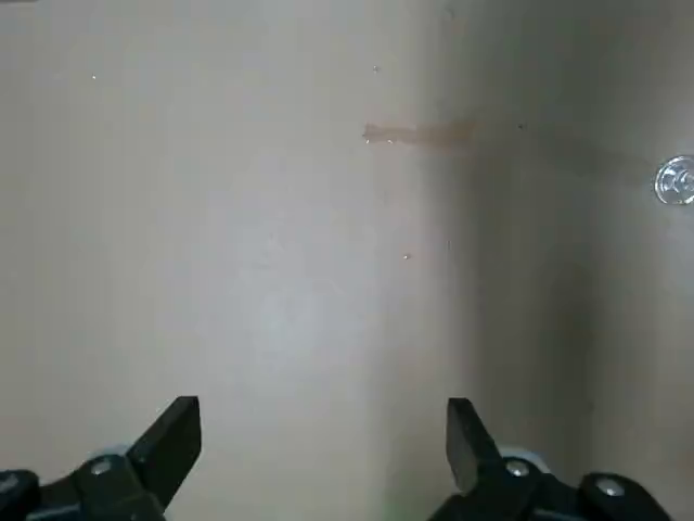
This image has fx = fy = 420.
[INFO] point column 468, row 22 depth estimate (mm): 492
[INFO] point column 669, row 113 depth estimate (mm): 501
[INFO] point column 121, row 137 depth estimate (mm): 545
[INFO] point column 262, row 347 depth estimate (mm): 596
[INFO] point column 577, row 406 depth estimate (mm): 588
